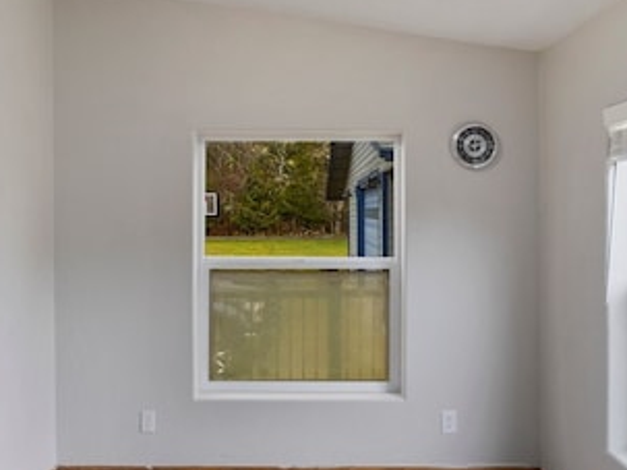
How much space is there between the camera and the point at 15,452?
295cm

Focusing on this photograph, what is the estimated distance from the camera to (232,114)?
11.0 ft

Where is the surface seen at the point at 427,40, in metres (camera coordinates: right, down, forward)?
(0.60, -1.02, 3.35)

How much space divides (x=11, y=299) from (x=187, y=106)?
4.20 ft

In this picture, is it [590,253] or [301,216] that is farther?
[301,216]

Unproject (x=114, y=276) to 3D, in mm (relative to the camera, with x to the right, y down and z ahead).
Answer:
(-1051, 216, 3373)

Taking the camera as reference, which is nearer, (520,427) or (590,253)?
(590,253)

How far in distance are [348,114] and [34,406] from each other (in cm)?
215

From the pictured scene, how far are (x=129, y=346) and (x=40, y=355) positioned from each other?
0.44 meters

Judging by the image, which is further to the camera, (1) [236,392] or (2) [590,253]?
(1) [236,392]

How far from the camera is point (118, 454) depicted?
3415mm

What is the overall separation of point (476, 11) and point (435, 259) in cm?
126

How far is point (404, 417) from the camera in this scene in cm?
343

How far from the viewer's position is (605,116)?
8.63 ft

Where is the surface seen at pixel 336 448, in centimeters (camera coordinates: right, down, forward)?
(12, 113, 343)

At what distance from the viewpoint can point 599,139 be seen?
2727mm

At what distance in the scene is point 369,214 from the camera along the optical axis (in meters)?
3.57

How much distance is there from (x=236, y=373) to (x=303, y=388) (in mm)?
372

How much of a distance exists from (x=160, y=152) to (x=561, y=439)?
248 centimetres

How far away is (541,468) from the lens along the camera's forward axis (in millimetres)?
3436

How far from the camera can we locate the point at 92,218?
3.36 metres
